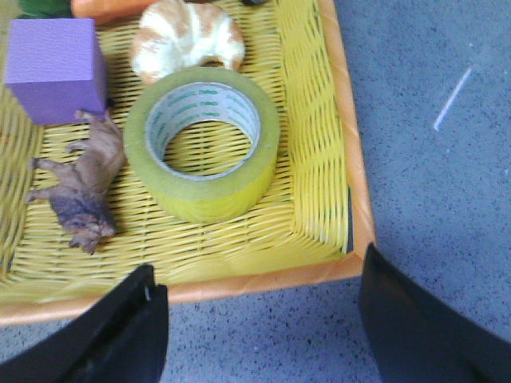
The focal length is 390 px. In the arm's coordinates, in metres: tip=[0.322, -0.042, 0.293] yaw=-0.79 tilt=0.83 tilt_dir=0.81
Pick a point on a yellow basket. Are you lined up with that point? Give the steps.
Yellow basket: pixel (290, 242)
Where the gripper would land if lowered straight down: (272, 345)
Offset right in the image: about 0.015 m
Offset up in the image: about 0.065 m
Image right, in the arm's axes = (cos(yaw), sin(yaw)) = (cos(-0.79), sin(-0.79)) = (0.704, -0.710)
Image up, in the arm's axes = (-sin(yaw), cos(yaw)) = (0.710, 0.704)
Move = offset right * image right + offset up * image up = 0.015 * (0.704, -0.710) + 0.065 * (0.710, 0.704) = (0.057, 0.035) m
Goal = tip + move = (0.322, -0.042) + (0.057, 0.035) = (0.379, -0.007) m
Distance to move = sqrt(0.057^2 + 0.035^2) = 0.067 m
Lined up (within 0.02 m)? 0.067 >= 0.02, so no
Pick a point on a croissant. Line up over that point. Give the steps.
Croissant: pixel (181, 35)
Where the gripper would land if lowered straight down: (272, 345)
Offset right in the image: about -0.068 m
Offset up in the image: about 0.241 m
Image right, in the arm's axes = (cos(yaw), sin(yaw)) = (cos(-0.79), sin(-0.79)) = (0.704, -0.710)
Image up, in the arm's axes = (-sin(yaw), cos(yaw)) = (0.710, 0.704)
Move = offset right * image right + offset up * image up = -0.068 * (0.704, -0.710) + 0.241 * (0.710, 0.704) = (0.123, 0.218) m
Goal = tip + move = (0.322, -0.042) + (0.123, 0.218) = (0.445, 0.176) m
Distance to move = sqrt(0.123^2 + 0.218^2) = 0.250 m
Already lined up (within 0.02 m)? 0.250 >= 0.02, so no
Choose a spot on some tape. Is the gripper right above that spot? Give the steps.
Tape: pixel (187, 97)
Where the gripper would land if lowered straight down: (272, 345)
Offset right in the image: about -0.059 m
Offset up in the image: about 0.176 m
Image right, in the arm's axes = (cos(yaw), sin(yaw)) = (cos(-0.79), sin(-0.79)) = (0.704, -0.710)
Image up, in the arm's axes = (-sin(yaw), cos(yaw)) = (0.710, 0.704)
Move = offset right * image right + offset up * image up = -0.059 * (0.704, -0.710) + 0.176 * (0.710, 0.704) = (0.083, 0.166) m
Goal = tip + move = (0.322, -0.042) + (0.083, 0.166) = (0.405, 0.124) m
Distance to move = sqrt(0.083^2 + 0.166^2) = 0.186 m
Lined up (within 0.02 m)? 0.186 >= 0.02, so no
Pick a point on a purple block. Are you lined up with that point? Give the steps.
Purple block: pixel (56, 72)
Where the gripper would land if lowered straight down: (272, 345)
Offset right in the image: about -0.154 m
Offset up in the image: about 0.185 m
Image right, in the arm's axes = (cos(yaw), sin(yaw)) = (cos(-0.79), sin(-0.79)) = (0.704, -0.710)
Image up, in the arm's axes = (-sin(yaw), cos(yaw)) = (0.710, 0.704)
Move = offset right * image right + offset up * image up = -0.154 * (0.704, -0.710) + 0.185 * (0.710, 0.704) = (0.023, 0.240) m
Goal = tip + move = (0.322, -0.042) + (0.023, 0.240) = (0.345, 0.198) m
Distance to move = sqrt(0.023^2 + 0.240^2) = 0.241 m
Lined up (within 0.02 m)? 0.241 >= 0.02, so no
